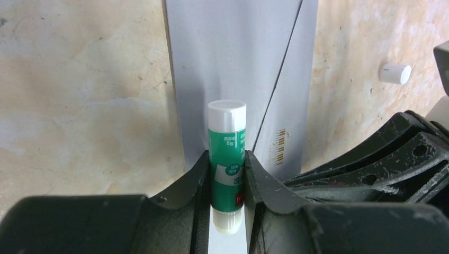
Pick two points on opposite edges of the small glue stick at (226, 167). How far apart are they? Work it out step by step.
Real span ≈ 1.7 cm
Opposite edges: (210, 167), (242, 167)
Span in the image = 242 - 210 = 32 px
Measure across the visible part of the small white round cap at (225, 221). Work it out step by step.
Real span ≈ 1.6 cm
Opposite edges: (213, 221), (241, 221)
Span in the image = 241 - 213 = 28 px
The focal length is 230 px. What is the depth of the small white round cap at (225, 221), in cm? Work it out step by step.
Distance = focal length × real span / span in the image = 230 × 1.6 / 28 = 13.1 cm
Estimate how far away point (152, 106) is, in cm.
12.5
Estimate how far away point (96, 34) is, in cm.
10.1
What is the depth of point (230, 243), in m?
0.196
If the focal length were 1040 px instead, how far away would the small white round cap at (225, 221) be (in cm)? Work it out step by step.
Distance = focal length × real span / span in the image = 1040 × 1.6 / 28 = 59.4 cm
